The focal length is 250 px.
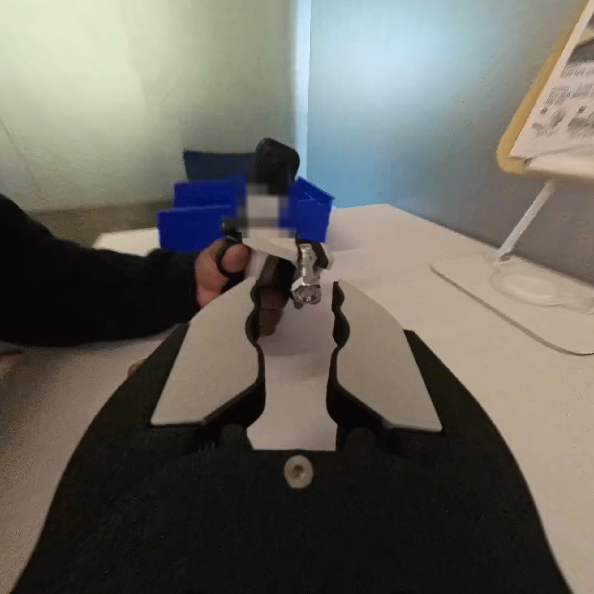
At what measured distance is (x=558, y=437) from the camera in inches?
7.69

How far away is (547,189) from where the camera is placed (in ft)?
1.177

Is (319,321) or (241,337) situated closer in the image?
(241,337)

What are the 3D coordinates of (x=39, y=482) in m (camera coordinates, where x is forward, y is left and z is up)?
(0.175, 0.181, -0.131)

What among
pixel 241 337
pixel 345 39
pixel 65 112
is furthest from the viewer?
pixel 65 112

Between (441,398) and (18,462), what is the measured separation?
290 millimetres

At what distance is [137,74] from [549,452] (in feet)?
4.754

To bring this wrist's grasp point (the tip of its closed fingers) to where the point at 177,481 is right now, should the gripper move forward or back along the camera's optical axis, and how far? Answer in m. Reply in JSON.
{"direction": "back", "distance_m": 0.096}

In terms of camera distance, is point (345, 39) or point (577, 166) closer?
point (577, 166)

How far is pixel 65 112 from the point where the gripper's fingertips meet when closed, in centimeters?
133.5

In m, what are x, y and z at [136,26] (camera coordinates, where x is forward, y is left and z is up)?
(0.874, 0.563, 0.950)

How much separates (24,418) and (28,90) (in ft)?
4.095

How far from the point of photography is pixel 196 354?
0.078 meters

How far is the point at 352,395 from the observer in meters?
0.067

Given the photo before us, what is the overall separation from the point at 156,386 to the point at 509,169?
53.9 cm

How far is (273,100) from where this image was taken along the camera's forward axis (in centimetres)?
114.0

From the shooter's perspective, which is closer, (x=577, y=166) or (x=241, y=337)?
(x=241, y=337)

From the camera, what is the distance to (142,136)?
103.9 cm

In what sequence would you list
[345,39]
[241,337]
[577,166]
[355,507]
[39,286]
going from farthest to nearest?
[345,39], [577,166], [39,286], [241,337], [355,507]

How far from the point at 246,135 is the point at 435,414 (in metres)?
1.396

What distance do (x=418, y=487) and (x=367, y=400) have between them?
0.021 meters

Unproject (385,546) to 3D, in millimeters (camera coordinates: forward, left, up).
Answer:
(40, -14, -40)

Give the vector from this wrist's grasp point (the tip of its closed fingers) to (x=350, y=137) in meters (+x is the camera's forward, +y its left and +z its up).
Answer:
(0.742, -0.190, 0.557)

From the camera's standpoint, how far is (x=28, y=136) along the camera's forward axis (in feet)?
3.001

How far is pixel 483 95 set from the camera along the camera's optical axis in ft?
1.536

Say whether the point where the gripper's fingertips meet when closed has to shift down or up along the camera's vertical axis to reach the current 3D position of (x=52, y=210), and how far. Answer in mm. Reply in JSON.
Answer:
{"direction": "up", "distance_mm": 358}

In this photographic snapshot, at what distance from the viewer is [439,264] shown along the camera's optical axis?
429 mm
